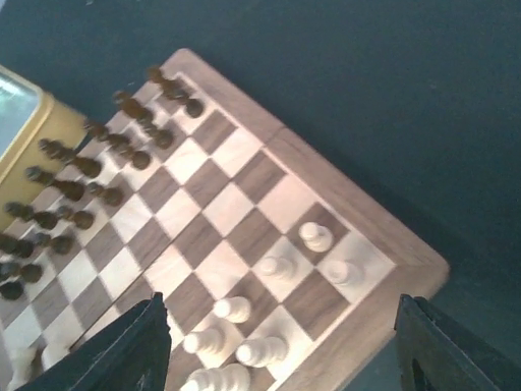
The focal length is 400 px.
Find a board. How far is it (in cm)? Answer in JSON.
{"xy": [221, 201], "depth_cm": 28.3}
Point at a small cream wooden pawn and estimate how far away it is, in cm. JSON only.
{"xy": [206, 387], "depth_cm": 19.2}
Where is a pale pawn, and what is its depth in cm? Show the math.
Location: (257, 353)
Opposite edges: (259, 338), (264, 366)
Apparent size = sqrt((264 - 259)^2 + (366 - 338)^2) = 28 px
Real size: about 1.4 cm
Distance = focal length * real size / apparent size = 400 * 1.4 / 28 = 20.0 cm
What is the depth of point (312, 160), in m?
0.268
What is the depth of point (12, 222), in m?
0.357
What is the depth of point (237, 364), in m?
0.234
